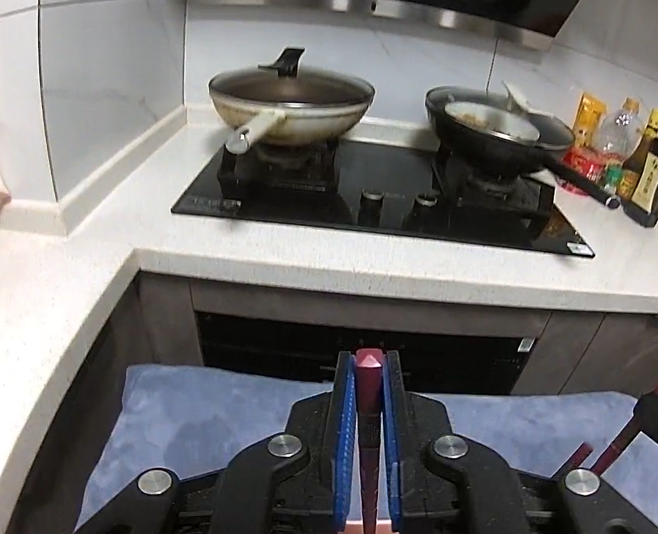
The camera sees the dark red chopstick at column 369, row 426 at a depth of 4.7 inches.
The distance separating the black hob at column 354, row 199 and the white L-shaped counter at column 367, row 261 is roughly 7.4 inches.
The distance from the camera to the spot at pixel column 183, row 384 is 18.3 inches.
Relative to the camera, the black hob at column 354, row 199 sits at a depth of 29.8 inches.
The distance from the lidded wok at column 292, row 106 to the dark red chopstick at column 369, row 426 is 24.4 inches.
